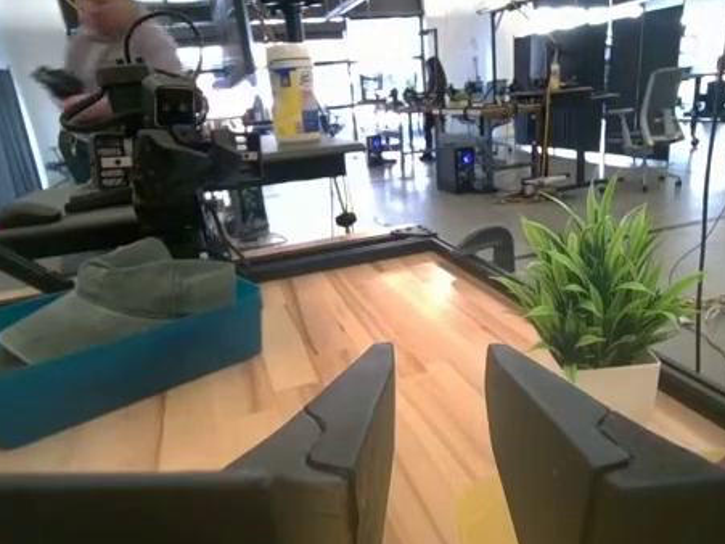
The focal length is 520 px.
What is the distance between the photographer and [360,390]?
80mm

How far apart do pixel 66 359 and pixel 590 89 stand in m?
5.152

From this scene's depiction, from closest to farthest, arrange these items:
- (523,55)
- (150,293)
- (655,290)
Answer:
(655,290) < (150,293) < (523,55)

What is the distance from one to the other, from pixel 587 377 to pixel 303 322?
364 millimetres

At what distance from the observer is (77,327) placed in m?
0.473

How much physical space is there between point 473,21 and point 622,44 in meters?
1.385

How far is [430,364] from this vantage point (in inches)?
19.33

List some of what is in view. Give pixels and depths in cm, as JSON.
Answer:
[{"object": "grey hat", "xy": [126, 282], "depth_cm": 50.0}]

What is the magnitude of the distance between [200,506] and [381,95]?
548.5 cm

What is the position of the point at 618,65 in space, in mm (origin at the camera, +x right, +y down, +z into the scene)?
(2365, -1909, 4656)

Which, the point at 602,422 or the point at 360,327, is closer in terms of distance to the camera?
the point at 602,422

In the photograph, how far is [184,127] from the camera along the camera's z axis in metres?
0.578

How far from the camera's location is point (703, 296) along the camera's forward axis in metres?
2.511

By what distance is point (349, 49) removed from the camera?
5135 millimetres

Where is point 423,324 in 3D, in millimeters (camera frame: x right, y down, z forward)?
(69, 58, 578)

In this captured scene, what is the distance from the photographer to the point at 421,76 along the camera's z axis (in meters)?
5.115

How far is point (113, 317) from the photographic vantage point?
483 millimetres

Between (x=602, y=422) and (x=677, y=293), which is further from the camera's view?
(x=677, y=293)
